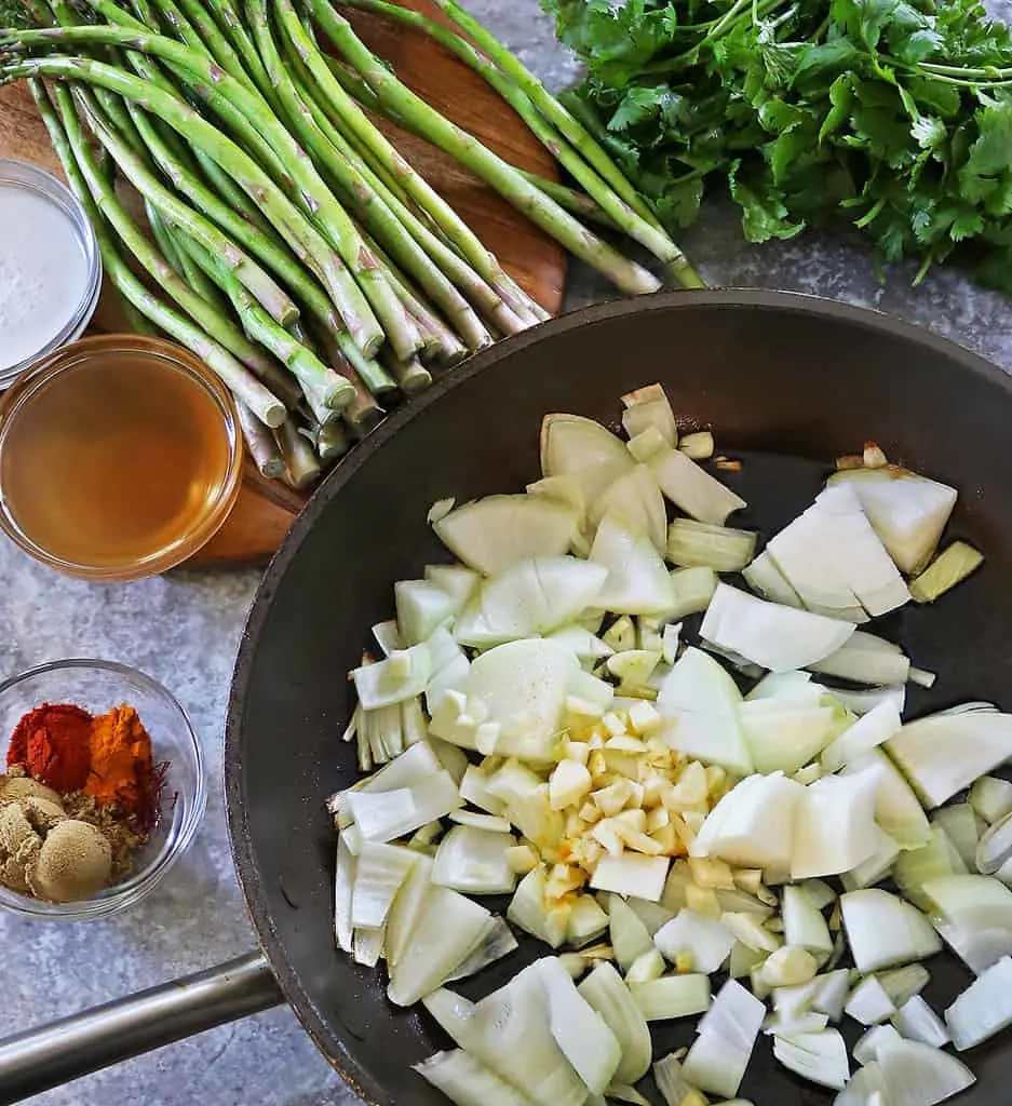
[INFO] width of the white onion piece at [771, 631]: 0.8 inches
